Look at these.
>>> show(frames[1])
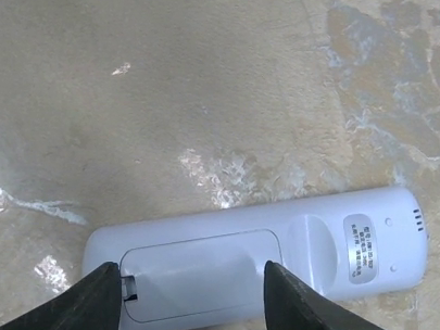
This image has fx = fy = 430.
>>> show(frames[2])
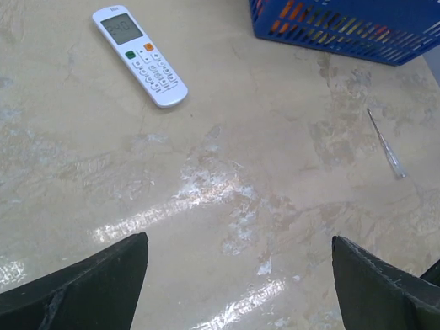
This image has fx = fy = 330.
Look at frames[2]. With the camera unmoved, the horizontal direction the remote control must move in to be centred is right.
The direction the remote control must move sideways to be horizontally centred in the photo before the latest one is left.
